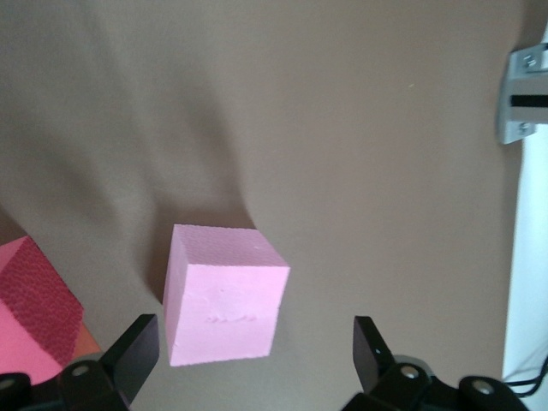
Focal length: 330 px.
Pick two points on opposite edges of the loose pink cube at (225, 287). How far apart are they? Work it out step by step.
Actual size ~ 8.3 cm
Opposite edges: (221, 361), (230, 228)
Size in the image = sqrt((230 - 221)**2 + (361 - 228)**2) = 133 px
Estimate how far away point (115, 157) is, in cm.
19.3
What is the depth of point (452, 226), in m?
0.324
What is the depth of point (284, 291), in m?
0.270
